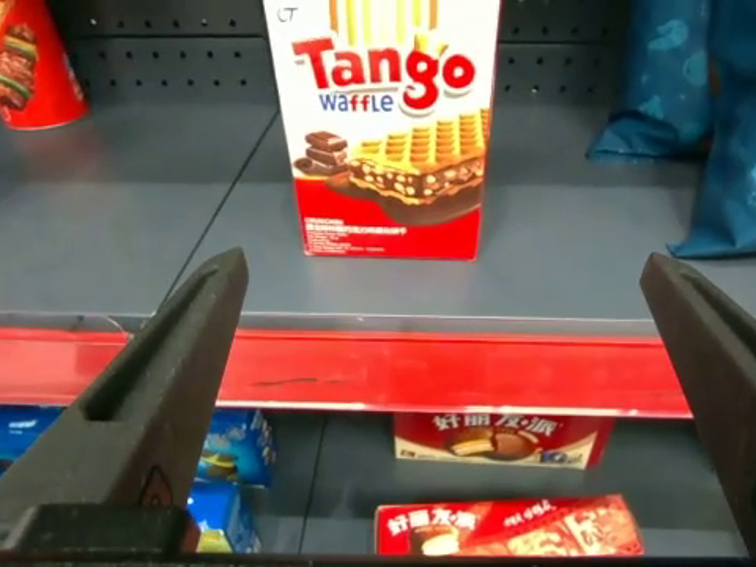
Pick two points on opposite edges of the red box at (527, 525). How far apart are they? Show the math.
Actual size: about 26.2 cm
Edges: (375, 525), (635, 525)
Size in the image = 635 - 375 = 260 px
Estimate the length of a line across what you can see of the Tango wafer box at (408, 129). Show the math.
Actual size: about 10.8 cm
Edges: (285, 129), (489, 129)
Size in the image = 489 - 285 = 204 px
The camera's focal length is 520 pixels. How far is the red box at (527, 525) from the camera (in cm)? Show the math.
Depth = focal length * actual size / size in the image = 520 * 26.2 / 260 = 52.4 cm
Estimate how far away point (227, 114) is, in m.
0.494
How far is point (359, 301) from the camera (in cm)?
28.5
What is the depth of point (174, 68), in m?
0.493
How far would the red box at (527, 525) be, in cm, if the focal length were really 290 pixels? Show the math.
Depth = focal length * actual size / size in the image = 290 * 26.2 / 260 = 29.2 cm
